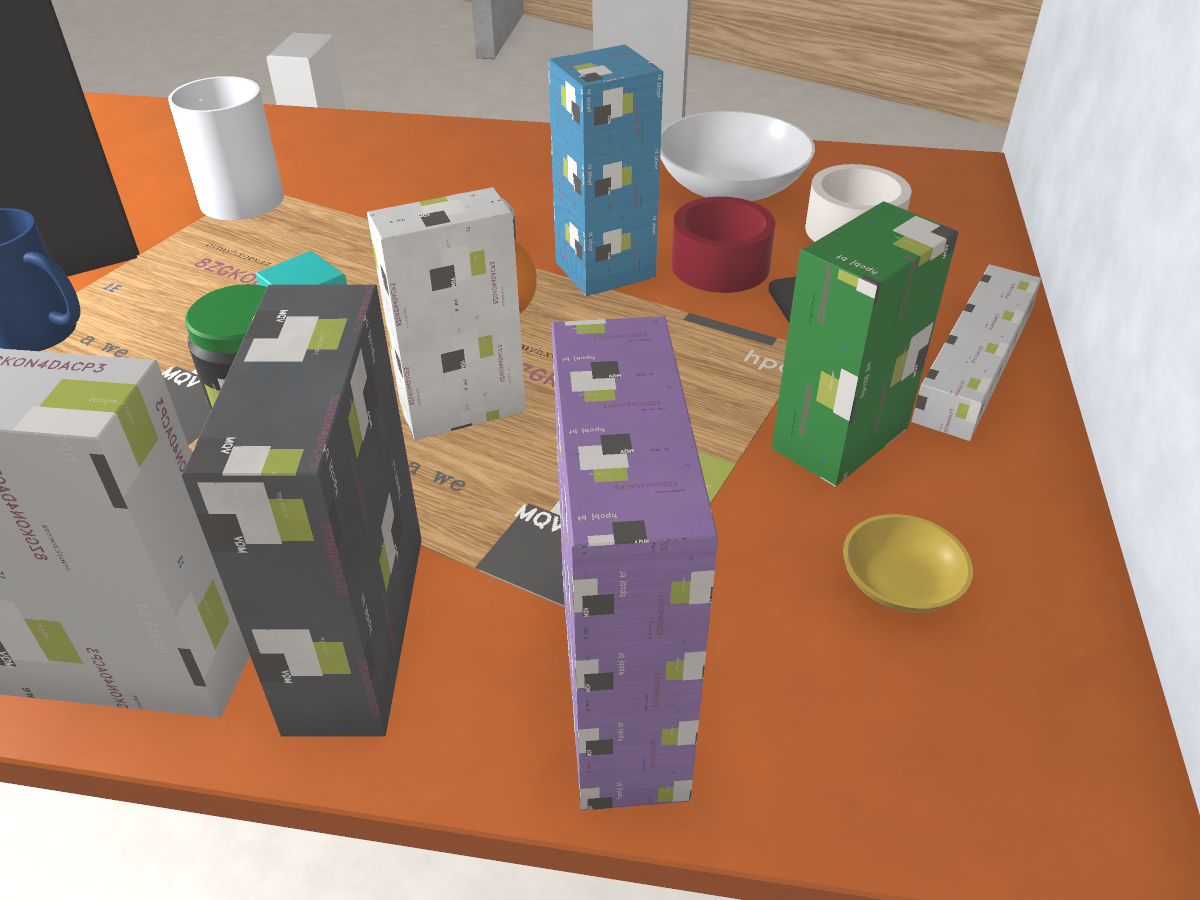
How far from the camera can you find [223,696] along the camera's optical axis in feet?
1.956

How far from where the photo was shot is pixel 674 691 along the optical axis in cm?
48.3

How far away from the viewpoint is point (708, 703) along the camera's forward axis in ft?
1.973

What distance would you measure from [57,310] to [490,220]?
42.9 cm

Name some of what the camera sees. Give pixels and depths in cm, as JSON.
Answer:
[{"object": "box", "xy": [313, 507], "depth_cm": 46.0}]

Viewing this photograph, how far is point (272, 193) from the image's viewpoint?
104.2cm

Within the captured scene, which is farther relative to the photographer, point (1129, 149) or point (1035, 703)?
point (1129, 149)

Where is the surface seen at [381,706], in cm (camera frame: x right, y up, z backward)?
(-12.3, -14.4, -57.3)

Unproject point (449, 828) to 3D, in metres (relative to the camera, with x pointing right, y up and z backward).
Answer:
(-0.081, -0.203, -0.544)

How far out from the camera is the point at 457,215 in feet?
2.243

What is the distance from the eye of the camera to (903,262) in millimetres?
643

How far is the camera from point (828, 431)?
0.716m

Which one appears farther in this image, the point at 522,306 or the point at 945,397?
the point at 522,306

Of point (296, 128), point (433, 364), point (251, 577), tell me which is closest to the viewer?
point (251, 577)

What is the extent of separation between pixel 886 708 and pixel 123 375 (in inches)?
17.82

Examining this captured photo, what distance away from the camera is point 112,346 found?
34.28 inches

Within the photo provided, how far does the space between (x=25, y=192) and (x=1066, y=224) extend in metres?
0.913

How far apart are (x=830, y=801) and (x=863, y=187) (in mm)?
668
